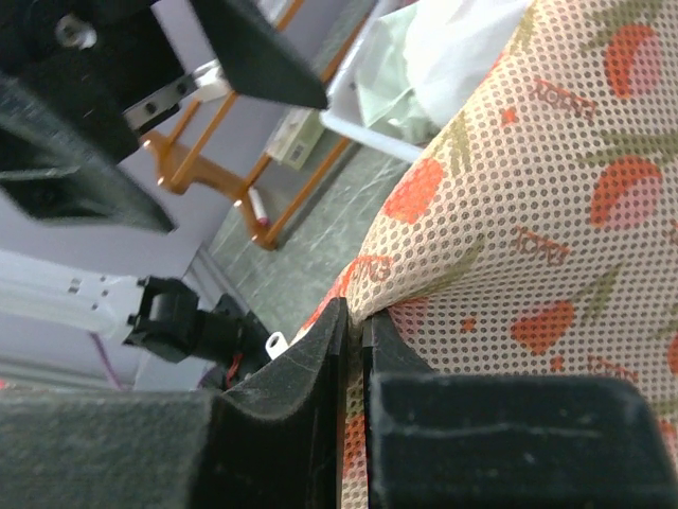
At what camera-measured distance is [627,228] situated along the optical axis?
0.131 meters

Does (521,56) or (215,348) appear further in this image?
(215,348)

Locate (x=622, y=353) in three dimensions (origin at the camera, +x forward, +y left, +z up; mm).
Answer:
(131, -86, -30)

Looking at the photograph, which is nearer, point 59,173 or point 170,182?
point 59,173

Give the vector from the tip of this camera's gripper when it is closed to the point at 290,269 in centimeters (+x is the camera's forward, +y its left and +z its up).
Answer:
(47.5, 7.1, -0.3)

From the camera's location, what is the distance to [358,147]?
0.609 metres

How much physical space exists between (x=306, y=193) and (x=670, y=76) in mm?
508

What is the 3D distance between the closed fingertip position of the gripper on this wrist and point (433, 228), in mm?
39

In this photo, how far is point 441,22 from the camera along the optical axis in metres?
0.352

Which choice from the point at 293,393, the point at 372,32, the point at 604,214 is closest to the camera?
the point at 293,393

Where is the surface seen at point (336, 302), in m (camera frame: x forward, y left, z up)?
(0.134, 0.000, -0.014)

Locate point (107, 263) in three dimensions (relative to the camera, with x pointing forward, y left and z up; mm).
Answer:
(828, 398, -16)

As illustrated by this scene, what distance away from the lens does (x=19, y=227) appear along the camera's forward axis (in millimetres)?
747

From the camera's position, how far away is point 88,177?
0.545 ft

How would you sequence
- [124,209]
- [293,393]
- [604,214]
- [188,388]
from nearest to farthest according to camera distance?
[293,393]
[604,214]
[124,209]
[188,388]

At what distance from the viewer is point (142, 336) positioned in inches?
20.85

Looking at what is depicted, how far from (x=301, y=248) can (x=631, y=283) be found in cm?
51.3

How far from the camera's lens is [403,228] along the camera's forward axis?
0.426 feet

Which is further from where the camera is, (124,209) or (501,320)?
(124,209)

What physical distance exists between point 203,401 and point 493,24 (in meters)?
0.350

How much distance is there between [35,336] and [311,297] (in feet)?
1.665

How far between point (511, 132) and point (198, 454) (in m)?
0.127

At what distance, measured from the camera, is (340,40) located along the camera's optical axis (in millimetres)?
765

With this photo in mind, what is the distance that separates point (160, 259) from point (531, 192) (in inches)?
32.69

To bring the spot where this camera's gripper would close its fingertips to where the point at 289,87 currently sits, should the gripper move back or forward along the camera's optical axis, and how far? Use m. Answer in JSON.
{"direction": "forward", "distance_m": 0.058}

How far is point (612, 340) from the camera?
0.132m

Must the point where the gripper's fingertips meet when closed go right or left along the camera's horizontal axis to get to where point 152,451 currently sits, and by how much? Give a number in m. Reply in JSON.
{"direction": "left", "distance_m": 0.020}
